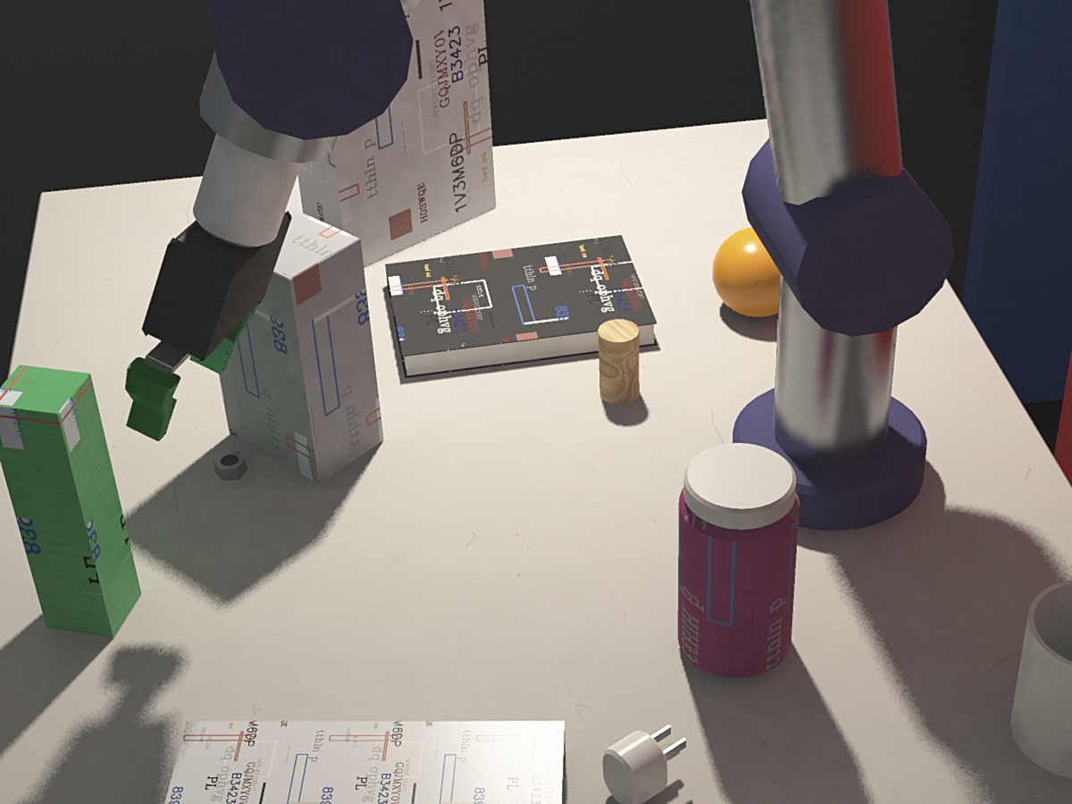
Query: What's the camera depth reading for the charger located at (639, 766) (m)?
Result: Roughly 0.96m
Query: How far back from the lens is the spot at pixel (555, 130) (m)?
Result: Roughly 3.55m
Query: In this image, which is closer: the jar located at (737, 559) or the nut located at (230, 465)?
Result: The jar
